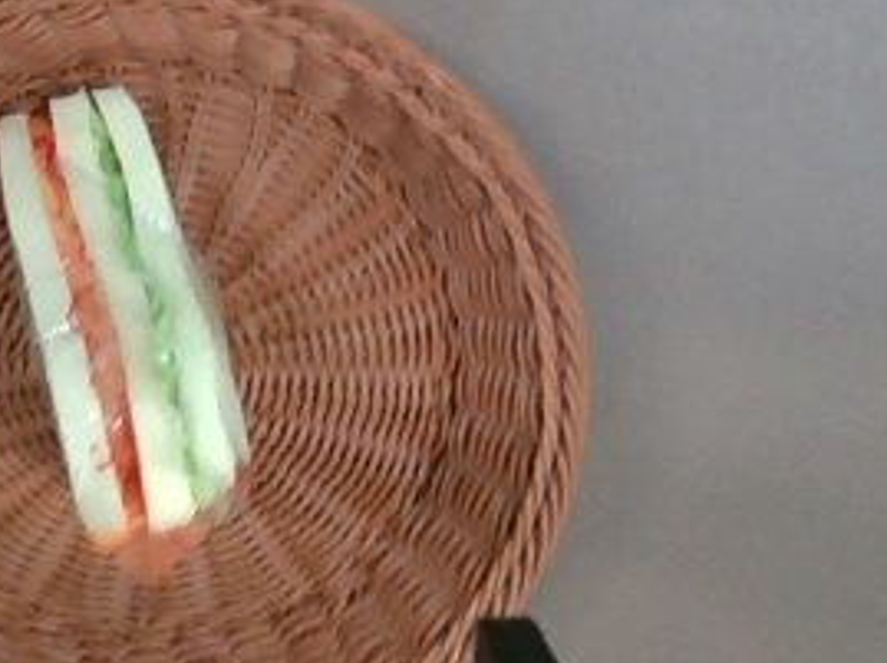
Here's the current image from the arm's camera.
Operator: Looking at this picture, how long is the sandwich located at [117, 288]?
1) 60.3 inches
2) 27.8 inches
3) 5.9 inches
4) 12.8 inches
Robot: 3
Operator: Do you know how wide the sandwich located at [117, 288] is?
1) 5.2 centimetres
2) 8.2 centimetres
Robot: 1
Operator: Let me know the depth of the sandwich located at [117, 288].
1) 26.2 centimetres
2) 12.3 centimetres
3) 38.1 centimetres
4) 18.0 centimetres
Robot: 3
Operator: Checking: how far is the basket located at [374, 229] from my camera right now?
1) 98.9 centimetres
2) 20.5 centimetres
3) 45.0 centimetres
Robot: 3
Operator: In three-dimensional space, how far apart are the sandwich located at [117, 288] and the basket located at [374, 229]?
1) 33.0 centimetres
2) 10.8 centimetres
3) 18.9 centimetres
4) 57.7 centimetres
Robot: 2
